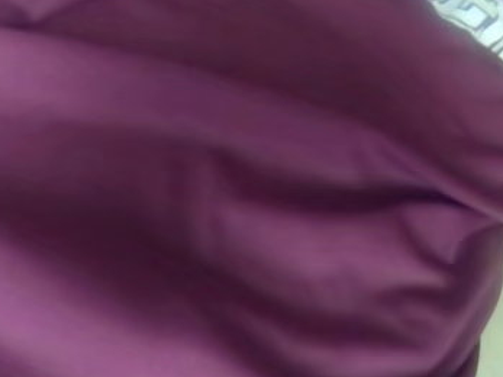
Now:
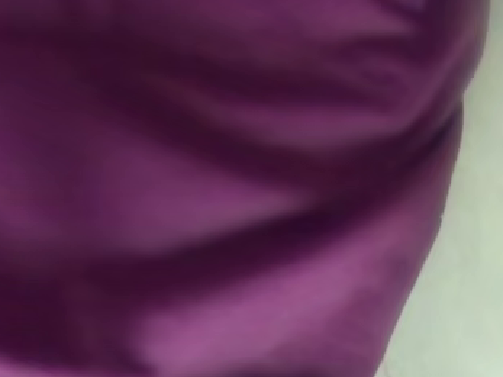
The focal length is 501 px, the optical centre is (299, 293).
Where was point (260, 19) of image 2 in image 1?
[326, 270]
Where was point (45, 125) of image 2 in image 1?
[159, 341]
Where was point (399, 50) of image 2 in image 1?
[432, 298]
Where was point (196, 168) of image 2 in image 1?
out of view
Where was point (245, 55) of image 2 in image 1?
[313, 300]
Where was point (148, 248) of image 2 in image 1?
out of view
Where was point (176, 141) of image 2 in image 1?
[258, 369]
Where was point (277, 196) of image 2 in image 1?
out of view
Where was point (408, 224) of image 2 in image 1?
out of view
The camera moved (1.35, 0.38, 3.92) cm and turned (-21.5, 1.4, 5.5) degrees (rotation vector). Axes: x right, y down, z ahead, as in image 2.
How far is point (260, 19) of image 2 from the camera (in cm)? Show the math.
Match in image 1: (326, 270)
Lens distortion: too large to triangulate
Depth ≈ 13.3 cm
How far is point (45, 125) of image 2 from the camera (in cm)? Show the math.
Match in image 1: (159, 341)
Lens distortion: too large to triangulate
Depth ≈ 10.4 cm
